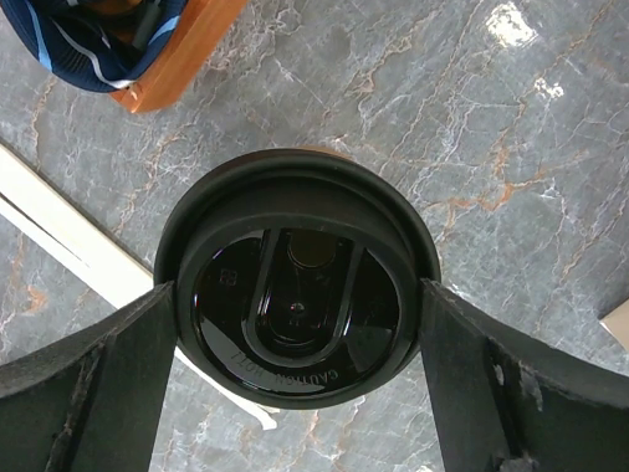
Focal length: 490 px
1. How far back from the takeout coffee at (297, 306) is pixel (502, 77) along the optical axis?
The gap is 66 mm.
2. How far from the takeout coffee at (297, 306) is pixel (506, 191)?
Roughly 134 mm in a straight line.
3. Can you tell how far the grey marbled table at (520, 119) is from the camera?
Close to 220 mm.
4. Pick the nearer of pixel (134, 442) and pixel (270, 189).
pixel (134, 442)
